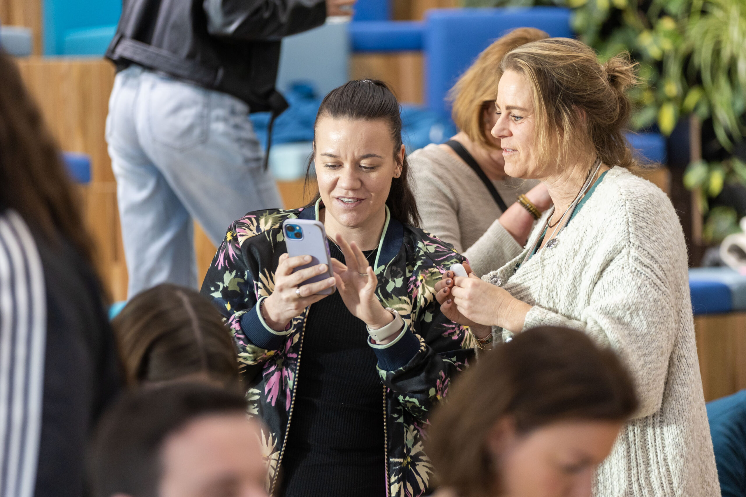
Prompt: Judging by the image, how wide do you think the smartphone at (309, 246) is (feet)?
Response: Side to side, the width of the smartphone at (309, 246) is about 0.2ft.

Prompt: What's the distance between the ribbed jacket cuff at (261, 329) and the thin necklace at (569, 209) (feet)?
Response: The real-world distance between the ribbed jacket cuff at (261, 329) and the thin necklace at (569, 209) is approximately 2.0ft.

Prompt: What would a ruler say the smartphone at (309, 246) is, lengthwise (feet)?
Response: The physical length of the smartphone at (309, 246) comes to roughly 0.5ft.

Prompt: distance camera the smartphone at (309, 246)
Report lengths in feet.
Response: Relative to the camera, the smartphone at (309, 246) sits at a depth of 6.8ft.

Prompt: Distance of the ribbed jacket cuff at (261, 329) from the lens (feet)?
Response: Measured from the camera, the ribbed jacket cuff at (261, 329) is 7.0ft away.

